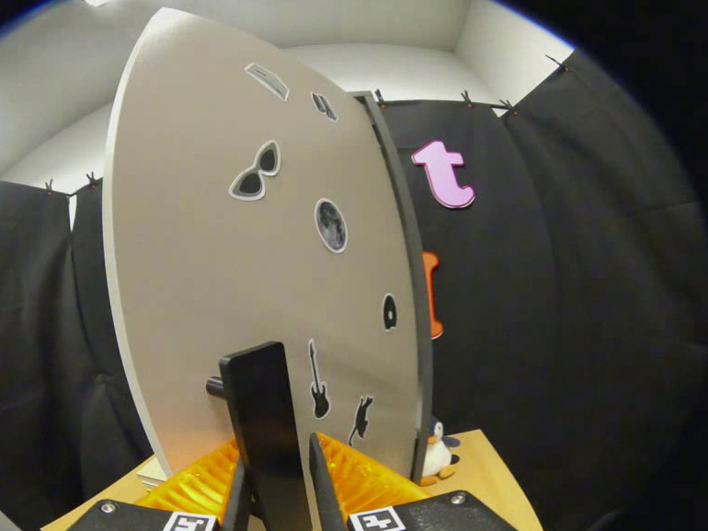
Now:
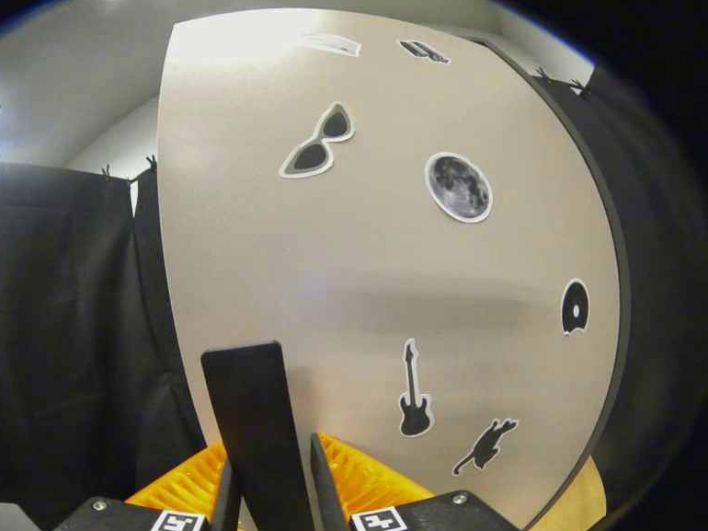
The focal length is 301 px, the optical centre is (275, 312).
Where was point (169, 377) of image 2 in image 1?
[103, 378]
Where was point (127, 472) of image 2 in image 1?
[72, 466]
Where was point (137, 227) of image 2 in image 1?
[75, 240]
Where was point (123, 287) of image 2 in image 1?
[61, 296]
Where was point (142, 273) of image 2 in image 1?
[77, 283]
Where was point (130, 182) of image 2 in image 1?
[69, 197]
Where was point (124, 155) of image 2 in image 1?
[60, 170]
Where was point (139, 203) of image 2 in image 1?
[77, 217]
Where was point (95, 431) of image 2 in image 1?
[42, 428]
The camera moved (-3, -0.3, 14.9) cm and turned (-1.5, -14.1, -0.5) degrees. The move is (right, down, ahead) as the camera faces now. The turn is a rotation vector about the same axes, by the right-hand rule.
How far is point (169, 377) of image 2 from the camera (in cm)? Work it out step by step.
Same point in image 1: (103, 378)
Lens distortion: too large to triangulate
Depth by eye: about 103.1 cm
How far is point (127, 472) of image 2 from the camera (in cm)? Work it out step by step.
Same point in image 1: (72, 466)
Lens distortion: too large to triangulate
Depth by eye: about 83.0 cm
